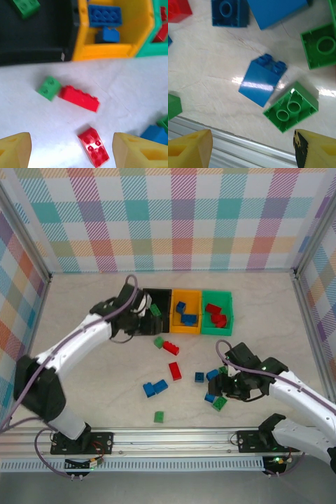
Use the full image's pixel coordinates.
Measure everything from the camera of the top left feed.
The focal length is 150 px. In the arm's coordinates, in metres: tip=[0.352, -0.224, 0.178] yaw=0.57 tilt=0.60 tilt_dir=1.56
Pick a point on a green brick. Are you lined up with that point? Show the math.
Green brick: pixel (24, 4)
Going straight down, the gripper lands at: (37, 110)
Offset right in the picture ≈ -0.023 m
Offset up in the picture ≈ 0.161 m
Picture right, in the arm's axes = (cos(yaw), sin(yaw)) = (cos(0.57), sin(0.57)) = (0.842, 0.540)
Picture up, in the arm's axes = (-sin(yaw), cos(yaw)) = (-0.540, 0.842)
Move = offset right * picture right + offset up * picture up = -0.023 * (0.842, 0.540) + 0.161 * (-0.540, 0.842) = (-0.106, 0.123) m
New position = tip + move = (0.352, -0.224) + (-0.106, 0.123) = (0.246, -0.101) m
Distance to move = sqrt((-0.106)^2 + 0.123^2) = 0.162 m
Lined up (within 0.02 m)? 0.162 >= 0.02, so no
